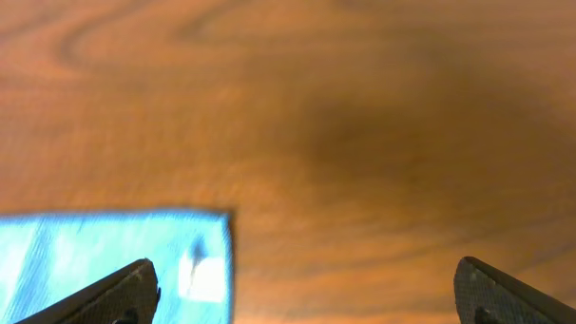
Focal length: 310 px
remaining TCP advance to the blue cloth at pixel 64,250: 0.10m
left or right from the gripper to the blue cloth at pixel 64,250: Left
